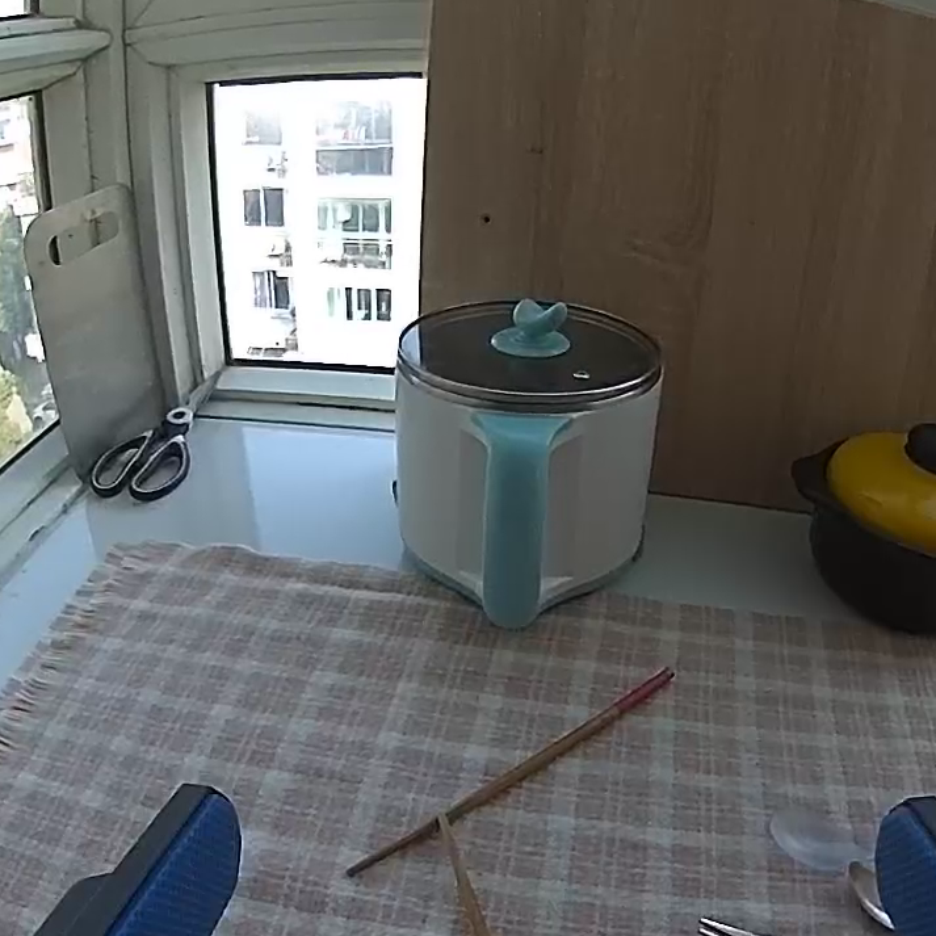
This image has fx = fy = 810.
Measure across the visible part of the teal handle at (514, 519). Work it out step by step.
Real size ≈ 12.1 cm
Edge pixels: (507, 626), (522, 415)
Size in the image = √((522 − 507)² + (626 − 415)²) = 212 px
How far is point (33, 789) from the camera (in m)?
0.37
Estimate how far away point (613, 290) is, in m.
0.57
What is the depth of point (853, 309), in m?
0.55
